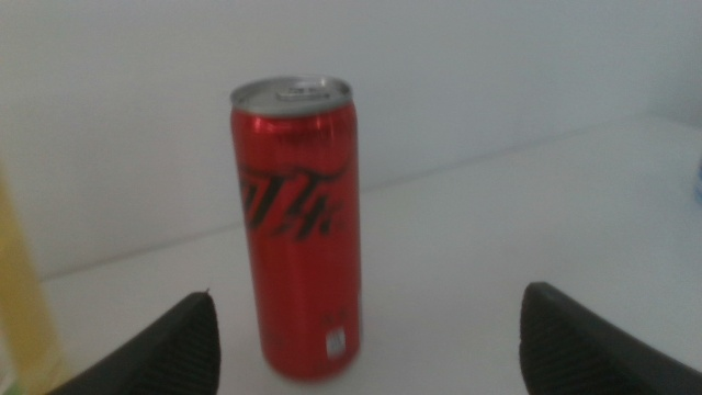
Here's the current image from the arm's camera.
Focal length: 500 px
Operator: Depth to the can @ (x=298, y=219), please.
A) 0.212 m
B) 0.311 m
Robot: A
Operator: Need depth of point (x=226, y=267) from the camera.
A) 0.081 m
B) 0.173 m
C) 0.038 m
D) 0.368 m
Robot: D
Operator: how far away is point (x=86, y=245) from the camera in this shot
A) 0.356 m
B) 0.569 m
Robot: A
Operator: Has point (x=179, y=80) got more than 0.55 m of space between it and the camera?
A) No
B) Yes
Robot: A
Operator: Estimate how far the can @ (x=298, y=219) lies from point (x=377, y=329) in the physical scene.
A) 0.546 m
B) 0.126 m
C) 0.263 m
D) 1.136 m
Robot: B
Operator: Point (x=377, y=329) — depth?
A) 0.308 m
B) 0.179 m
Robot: A
